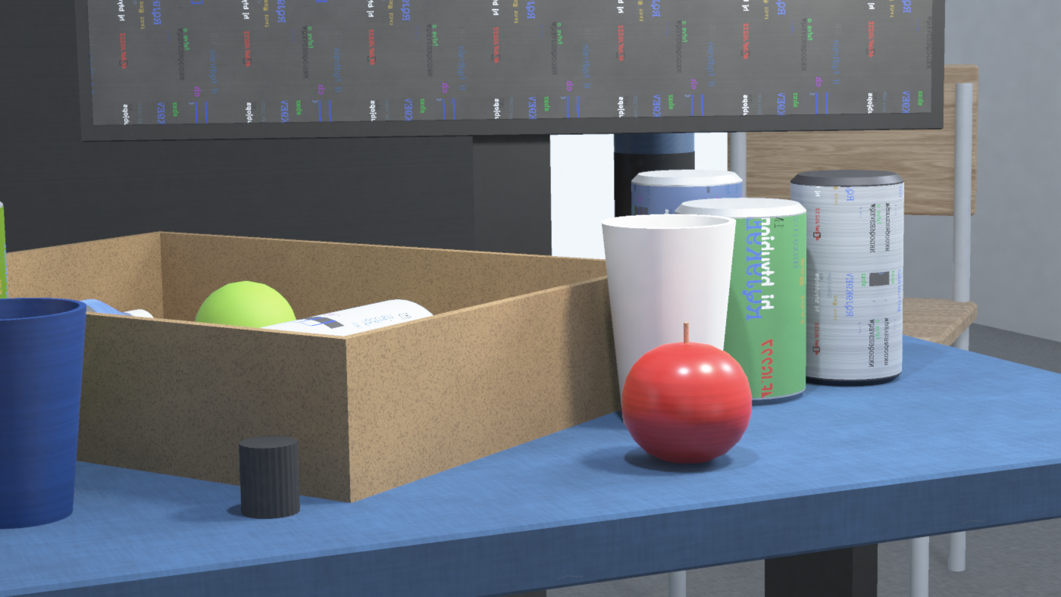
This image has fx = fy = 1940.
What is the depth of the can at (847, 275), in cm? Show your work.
Real size ≈ 12.5 cm
Endpoints: (847, 170), (847, 386)
Apparent size = 386 - 170 = 216 px
Distance from the camera = focal length * real size / apparent size = 1940 * 12.5 / 216 = 112.3 cm
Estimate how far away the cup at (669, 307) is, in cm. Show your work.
Real size ≈ 6.0 cm
Endpoints: (612, 314), (727, 301)
Apparent size = sqrt((727 - 612)^2 + (314 - 301)^2) = 116 px
Distance from the camera = focal length * real size / apparent size = 1940 * 6.0 / 116 = 100.3 cm
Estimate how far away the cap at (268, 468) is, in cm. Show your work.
Real size ≈ 3.6 cm
Endpoints: (268, 435), (270, 518)
Apparent size = sqrt((270 - 268)^2 + (518 - 435)^2) = 83 px
Distance from the camera = focal length * real size / apparent size = 1940 * 3.6 / 83 = 84.1 cm
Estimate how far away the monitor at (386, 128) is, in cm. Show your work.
Real size ≈ 60.6 cm
Endpoints: (81, 128), (943, 128)
Apparent size = 943 - 81 = 862 px
Distance from the camera = focal length * real size / apparent size = 1940 * 60.6 / 862 = 136.4 cm
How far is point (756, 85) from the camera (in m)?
1.360
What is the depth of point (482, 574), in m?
0.827
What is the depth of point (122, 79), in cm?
136.5
